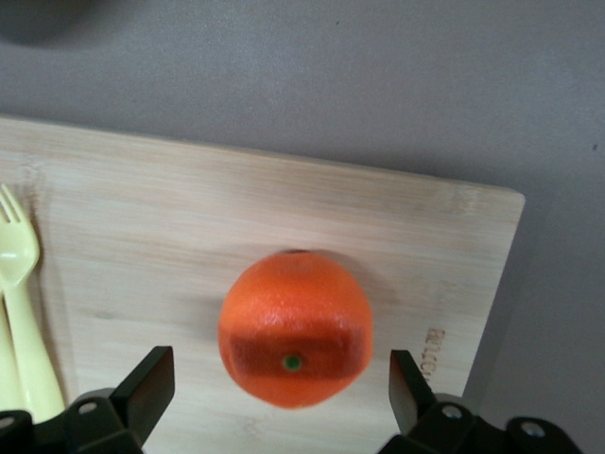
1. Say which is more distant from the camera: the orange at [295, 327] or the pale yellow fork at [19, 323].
Looks like the pale yellow fork.
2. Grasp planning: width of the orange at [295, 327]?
Looks like 7.4 cm.
